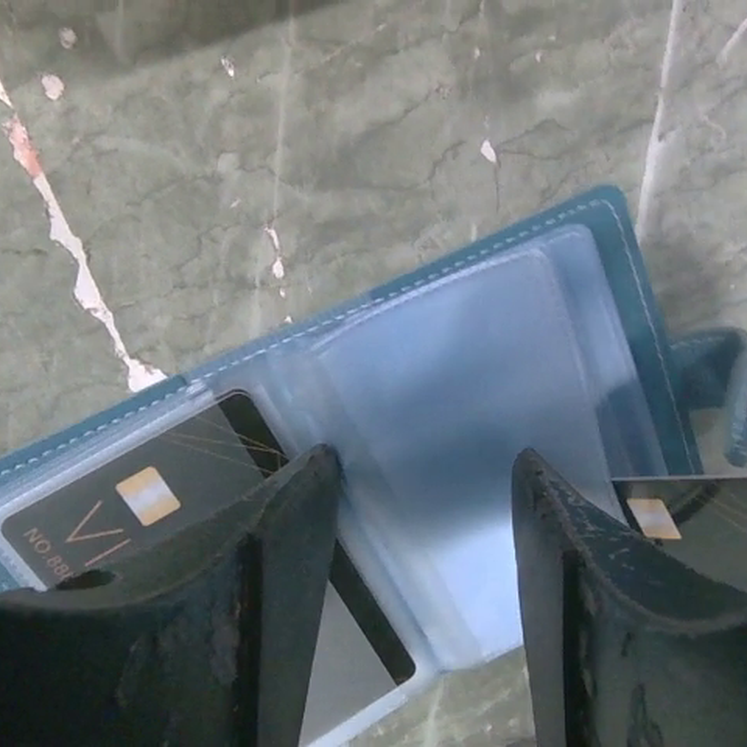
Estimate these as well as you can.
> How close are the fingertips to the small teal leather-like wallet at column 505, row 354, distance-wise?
~1 in
